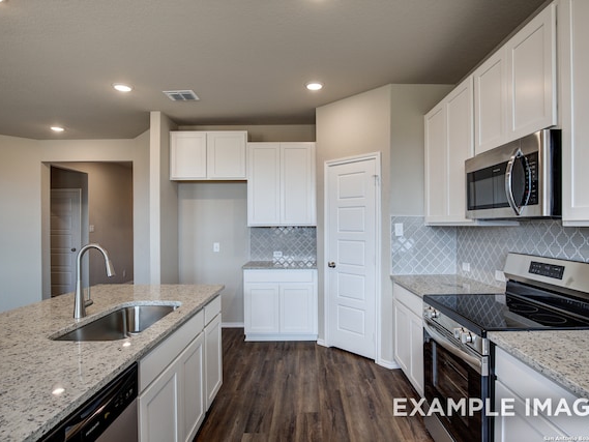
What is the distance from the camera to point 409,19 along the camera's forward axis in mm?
1991

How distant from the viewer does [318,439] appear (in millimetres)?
1996

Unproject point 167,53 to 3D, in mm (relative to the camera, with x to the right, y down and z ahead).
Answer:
(-967, -1278, 2409)

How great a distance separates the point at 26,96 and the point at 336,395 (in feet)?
13.4

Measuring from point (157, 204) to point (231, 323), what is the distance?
181 cm

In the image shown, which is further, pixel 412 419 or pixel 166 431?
pixel 412 419

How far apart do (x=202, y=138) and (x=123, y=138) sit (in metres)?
1.71

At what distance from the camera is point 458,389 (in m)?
1.60

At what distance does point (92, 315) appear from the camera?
5.72 ft

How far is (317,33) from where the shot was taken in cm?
214

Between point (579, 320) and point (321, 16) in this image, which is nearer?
point (579, 320)

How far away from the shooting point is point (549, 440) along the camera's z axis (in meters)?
1.03

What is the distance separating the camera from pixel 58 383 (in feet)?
3.29

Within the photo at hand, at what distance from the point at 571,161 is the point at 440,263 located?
5.76ft

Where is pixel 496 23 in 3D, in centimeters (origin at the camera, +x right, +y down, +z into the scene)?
(133, -130, 203)

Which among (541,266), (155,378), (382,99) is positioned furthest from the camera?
(382,99)

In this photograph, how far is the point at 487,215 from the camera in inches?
71.9

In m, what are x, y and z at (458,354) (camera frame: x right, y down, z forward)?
(0.85, 0.69, 1.60)

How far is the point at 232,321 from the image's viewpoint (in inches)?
166

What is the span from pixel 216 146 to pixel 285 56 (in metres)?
1.69

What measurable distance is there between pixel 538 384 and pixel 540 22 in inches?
61.3

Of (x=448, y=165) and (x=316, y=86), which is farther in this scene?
(x=316, y=86)

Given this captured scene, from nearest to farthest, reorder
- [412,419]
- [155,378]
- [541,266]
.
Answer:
[155,378] → [541,266] → [412,419]
